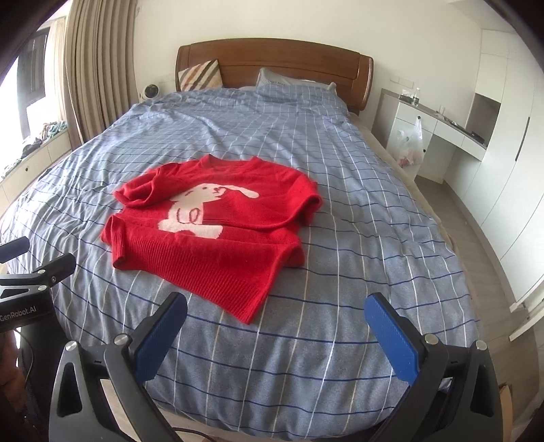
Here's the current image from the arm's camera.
<question>distance the surface at <301, 138> and the plastic bag near <410, 143>
Answer in centimeters.</question>
<answer>123.0 centimeters</answer>
